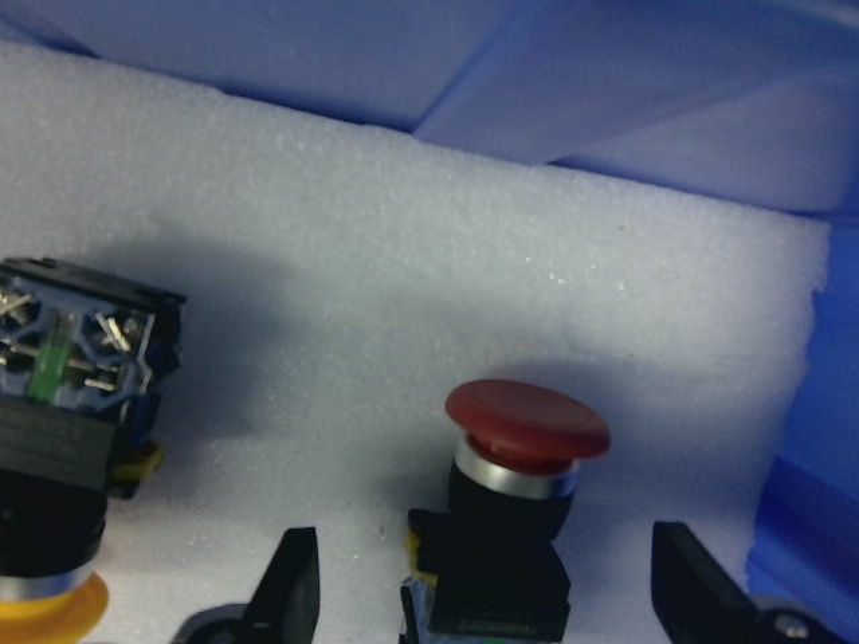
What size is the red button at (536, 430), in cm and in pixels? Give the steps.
Physical size: about 3.8 cm
Endpoints: (446, 408), (606, 448)
Apparent size = sqrt((606 - 446)^2 + (448 - 408)^2) = 165 px
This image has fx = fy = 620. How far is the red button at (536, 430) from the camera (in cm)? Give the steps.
Distance = focal length * physical size / apparent size = 620 * 3.8 / 165 = 14.3 cm
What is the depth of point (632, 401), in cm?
17.2
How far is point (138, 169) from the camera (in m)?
0.145
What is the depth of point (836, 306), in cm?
17.1
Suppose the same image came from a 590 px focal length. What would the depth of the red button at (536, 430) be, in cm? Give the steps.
Distance = focal length * physical size / apparent size = 590 * 3.8 / 165 = 13.6 cm
